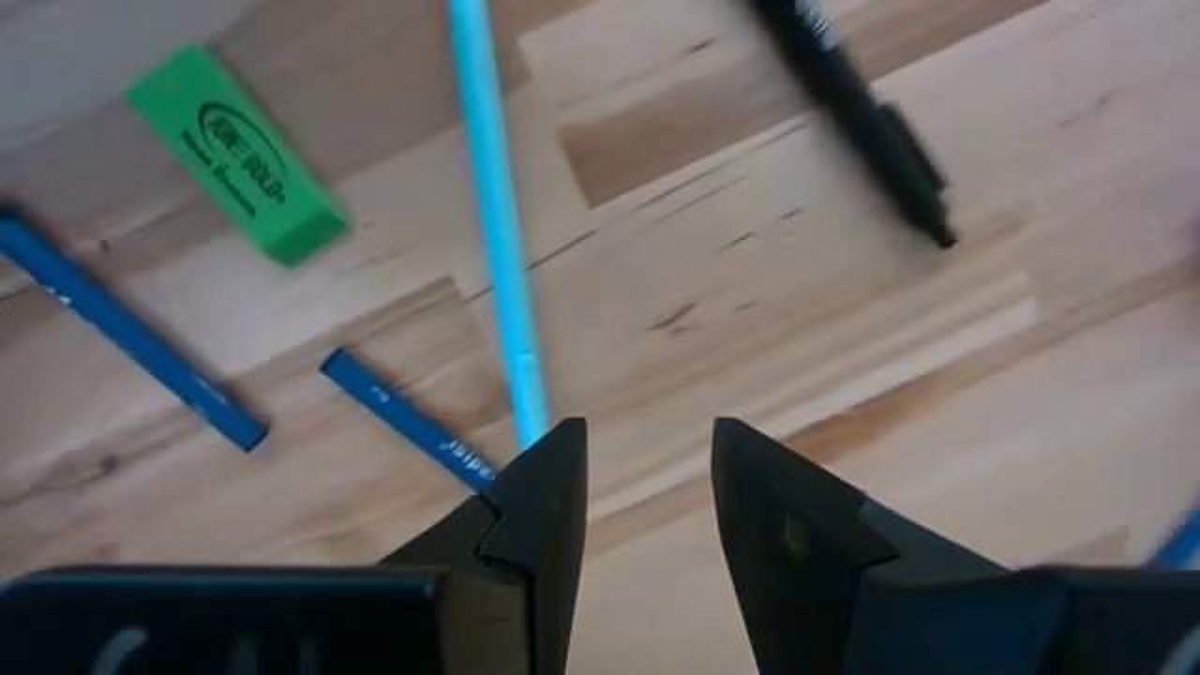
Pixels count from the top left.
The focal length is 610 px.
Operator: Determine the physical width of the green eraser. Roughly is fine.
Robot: I'd put it at 2 cm.
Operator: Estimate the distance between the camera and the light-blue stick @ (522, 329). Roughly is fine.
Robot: I'd estimate 16 cm.
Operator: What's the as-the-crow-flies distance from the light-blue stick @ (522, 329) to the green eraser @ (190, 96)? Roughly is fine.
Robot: Looks like 9 cm.
